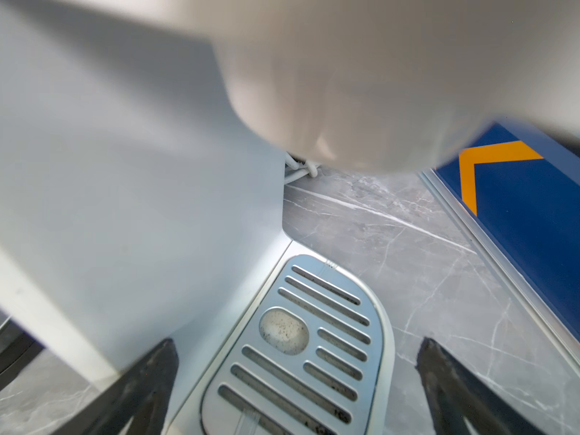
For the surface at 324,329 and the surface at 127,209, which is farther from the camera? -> surface at 324,329
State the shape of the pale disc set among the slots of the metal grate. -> The disc is round.
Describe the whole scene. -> A pale appliance with a slotted metal drip tray at its base stands on a grey, marble-look surface. A rounded white part hangs overhead, and a blue panel with an orange-yellow angular mark is at the right. Two dark gripper fingers show at the bottom edge.
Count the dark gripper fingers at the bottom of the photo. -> Two gripper fingers
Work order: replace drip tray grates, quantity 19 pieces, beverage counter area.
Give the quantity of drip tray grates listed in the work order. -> The work order lists 19 pieces.
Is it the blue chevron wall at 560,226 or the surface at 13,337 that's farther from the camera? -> blue chevron wall at 560,226
